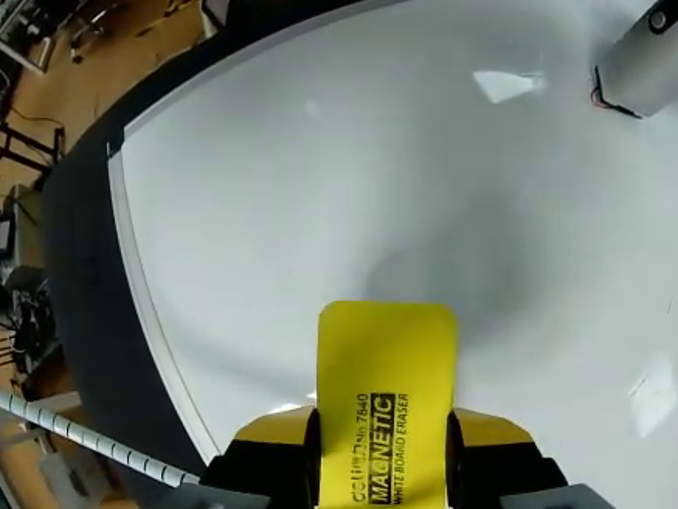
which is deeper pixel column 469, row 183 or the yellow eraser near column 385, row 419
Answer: Looks like pixel column 469, row 183.
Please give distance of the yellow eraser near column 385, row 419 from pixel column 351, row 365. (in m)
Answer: They're about 0.022 m apart.
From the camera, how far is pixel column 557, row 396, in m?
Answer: It's roughly 0.151 m from the lens.
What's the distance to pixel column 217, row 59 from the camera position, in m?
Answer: Approximately 0.223 m.
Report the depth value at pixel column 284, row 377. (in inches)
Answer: I'd estimate 7.0 in.
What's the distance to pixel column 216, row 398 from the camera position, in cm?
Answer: 18.3 cm from the camera.
